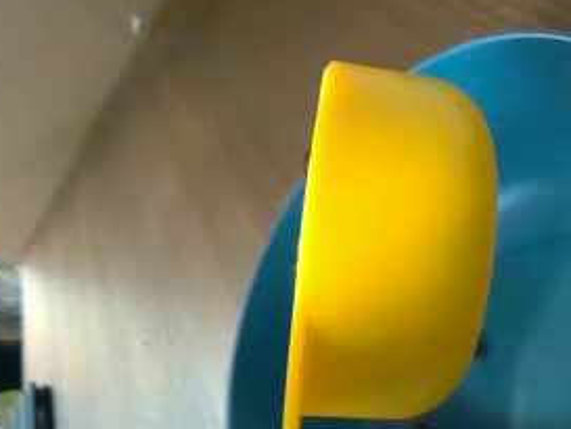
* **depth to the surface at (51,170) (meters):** 0.988
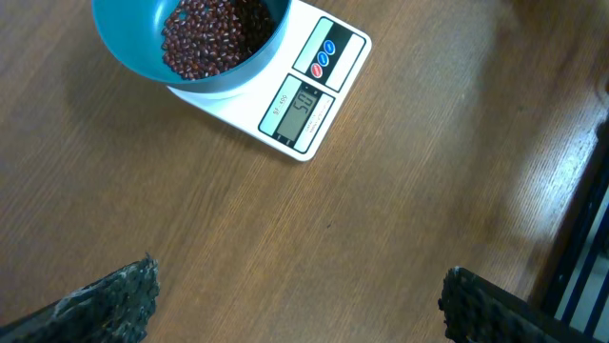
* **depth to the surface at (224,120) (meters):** 0.317
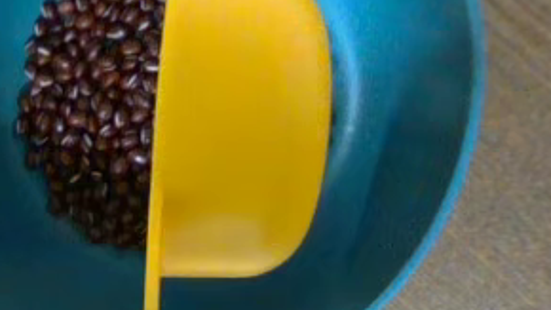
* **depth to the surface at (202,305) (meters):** 0.192
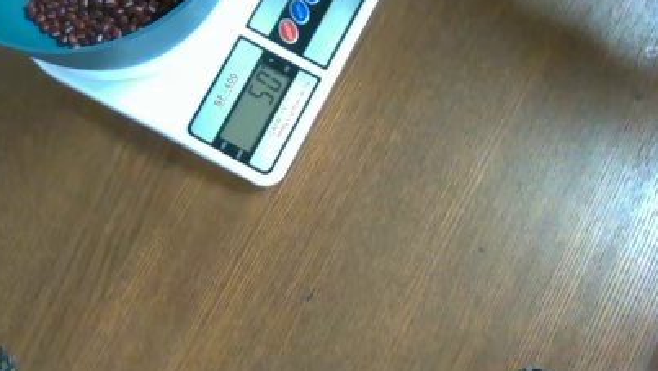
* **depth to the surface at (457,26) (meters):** 0.352
